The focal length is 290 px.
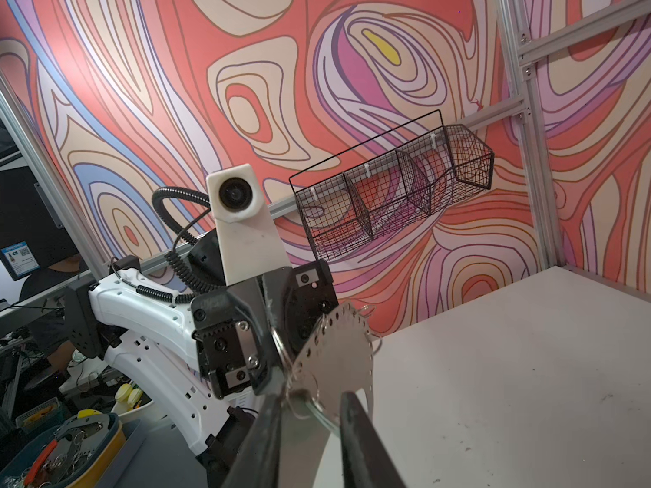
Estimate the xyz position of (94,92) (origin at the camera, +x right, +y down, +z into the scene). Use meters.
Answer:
(-0.491, -0.302, 0.583)

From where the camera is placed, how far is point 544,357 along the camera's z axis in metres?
0.531

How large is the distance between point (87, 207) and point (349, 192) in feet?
1.971

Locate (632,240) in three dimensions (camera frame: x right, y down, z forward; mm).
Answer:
(578, -7, 591)

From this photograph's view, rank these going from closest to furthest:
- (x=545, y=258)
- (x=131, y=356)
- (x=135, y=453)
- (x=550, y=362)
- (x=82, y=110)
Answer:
(x=131, y=356) → (x=550, y=362) → (x=82, y=110) → (x=135, y=453) → (x=545, y=258)

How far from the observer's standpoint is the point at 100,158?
613 mm

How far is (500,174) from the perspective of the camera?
2.385 ft

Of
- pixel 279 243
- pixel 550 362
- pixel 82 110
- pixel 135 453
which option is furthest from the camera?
pixel 135 453

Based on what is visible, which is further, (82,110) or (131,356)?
(82,110)

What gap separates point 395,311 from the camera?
0.782 metres

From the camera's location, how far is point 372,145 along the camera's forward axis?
67.0 cm

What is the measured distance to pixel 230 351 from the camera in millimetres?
194

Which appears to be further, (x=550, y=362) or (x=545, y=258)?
(x=545, y=258)

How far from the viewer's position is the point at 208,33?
1.923ft

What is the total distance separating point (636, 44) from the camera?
0.482 metres

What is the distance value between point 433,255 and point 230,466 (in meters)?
0.600

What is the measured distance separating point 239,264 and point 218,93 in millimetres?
544

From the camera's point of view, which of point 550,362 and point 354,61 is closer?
point 550,362

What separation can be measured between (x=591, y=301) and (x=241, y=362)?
0.710 m

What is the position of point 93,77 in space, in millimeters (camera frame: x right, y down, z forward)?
(-487, -329, 577)

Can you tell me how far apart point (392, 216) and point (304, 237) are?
0.211 meters

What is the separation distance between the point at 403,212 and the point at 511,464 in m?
0.451

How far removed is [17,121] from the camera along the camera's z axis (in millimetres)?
556
